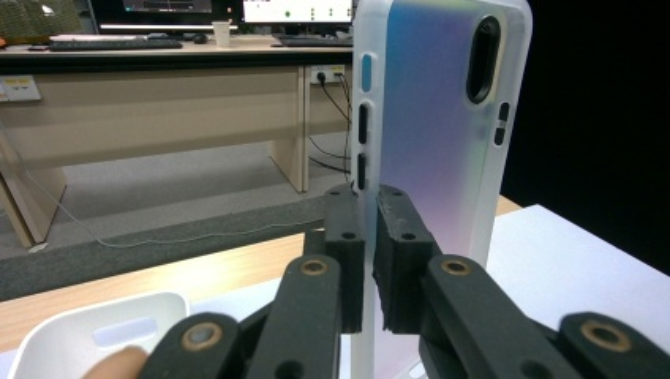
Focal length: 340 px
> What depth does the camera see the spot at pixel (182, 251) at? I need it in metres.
1.44 m
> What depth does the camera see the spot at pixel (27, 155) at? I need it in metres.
1.28 m
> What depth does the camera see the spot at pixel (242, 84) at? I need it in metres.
1.52 m
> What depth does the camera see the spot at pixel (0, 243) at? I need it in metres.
1.42 m
